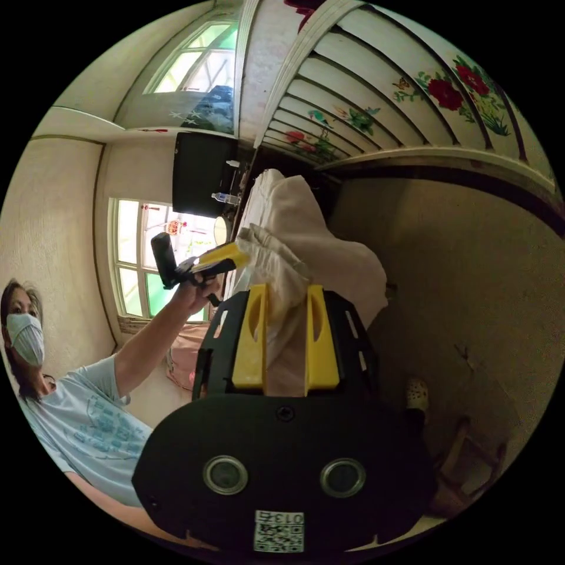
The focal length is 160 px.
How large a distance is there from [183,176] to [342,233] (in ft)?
4.660

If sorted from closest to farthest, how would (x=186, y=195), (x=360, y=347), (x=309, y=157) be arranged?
(x=360, y=347)
(x=309, y=157)
(x=186, y=195)

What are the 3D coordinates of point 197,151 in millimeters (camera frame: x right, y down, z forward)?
(-702, -1094, 947)

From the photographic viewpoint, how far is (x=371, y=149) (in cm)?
49.2

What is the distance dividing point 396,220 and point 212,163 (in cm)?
140.0

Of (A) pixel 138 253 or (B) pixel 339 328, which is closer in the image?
(B) pixel 339 328

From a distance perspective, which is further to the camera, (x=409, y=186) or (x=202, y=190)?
(x=202, y=190)

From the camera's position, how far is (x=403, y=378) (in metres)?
0.574

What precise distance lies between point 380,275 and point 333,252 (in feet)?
0.295

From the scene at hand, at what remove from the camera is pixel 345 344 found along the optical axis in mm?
74

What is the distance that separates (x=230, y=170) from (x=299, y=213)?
4.439 ft

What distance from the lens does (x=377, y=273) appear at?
0.719 ft

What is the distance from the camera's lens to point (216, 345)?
0.073 metres

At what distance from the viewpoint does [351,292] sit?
212 mm

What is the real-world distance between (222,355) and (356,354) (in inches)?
2.45

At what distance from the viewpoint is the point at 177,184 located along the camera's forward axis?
1.131 metres

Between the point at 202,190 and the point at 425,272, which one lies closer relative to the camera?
the point at 425,272

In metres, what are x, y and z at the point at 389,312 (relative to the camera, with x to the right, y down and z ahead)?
(0.521, 0.125, 0.718)

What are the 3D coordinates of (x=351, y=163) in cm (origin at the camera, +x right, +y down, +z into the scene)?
(37.2, -68.3, 71.7)

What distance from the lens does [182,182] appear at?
3.692ft

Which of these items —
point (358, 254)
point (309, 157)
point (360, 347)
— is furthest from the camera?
point (309, 157)

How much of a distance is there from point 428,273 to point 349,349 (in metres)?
0.741

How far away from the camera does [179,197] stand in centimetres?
123.0
